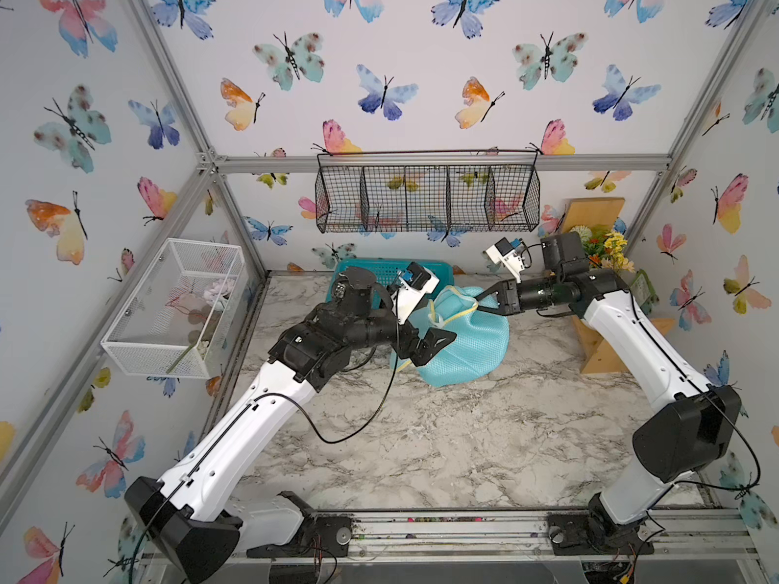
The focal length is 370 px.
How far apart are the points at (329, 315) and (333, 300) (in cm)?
2.6
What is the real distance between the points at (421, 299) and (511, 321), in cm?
61.2
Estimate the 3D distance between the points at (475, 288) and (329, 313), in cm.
32.8
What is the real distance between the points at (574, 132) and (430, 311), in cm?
60.9
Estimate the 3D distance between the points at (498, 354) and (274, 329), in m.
0.70
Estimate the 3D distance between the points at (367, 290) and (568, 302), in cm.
32.7
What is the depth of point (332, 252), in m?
1.21
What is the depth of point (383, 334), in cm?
56.5
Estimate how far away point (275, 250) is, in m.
1.20
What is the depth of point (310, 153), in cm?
95.2
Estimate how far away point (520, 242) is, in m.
0.70
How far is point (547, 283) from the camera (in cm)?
68.1
